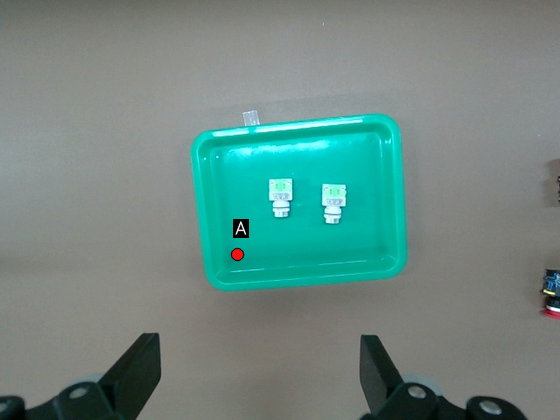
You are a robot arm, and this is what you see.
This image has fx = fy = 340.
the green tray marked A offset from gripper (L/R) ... Left 0.068m.
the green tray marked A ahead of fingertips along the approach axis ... 0.417m.
